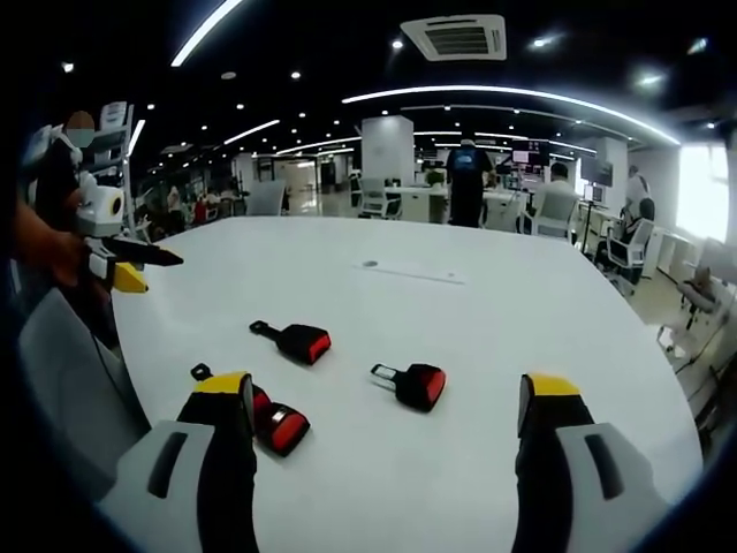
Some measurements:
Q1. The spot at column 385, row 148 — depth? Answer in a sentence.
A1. The spot at column 385, row 148 sits about 5.59 m away.

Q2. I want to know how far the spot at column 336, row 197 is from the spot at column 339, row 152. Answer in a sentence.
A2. It's about 1.41 m.

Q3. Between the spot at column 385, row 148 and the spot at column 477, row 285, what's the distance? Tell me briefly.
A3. 5.95 m or so.

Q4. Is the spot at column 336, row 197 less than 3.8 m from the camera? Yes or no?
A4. no

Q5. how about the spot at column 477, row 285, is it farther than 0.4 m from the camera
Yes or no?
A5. yes

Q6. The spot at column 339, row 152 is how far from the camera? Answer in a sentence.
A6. Its depth is about 6.12 m.

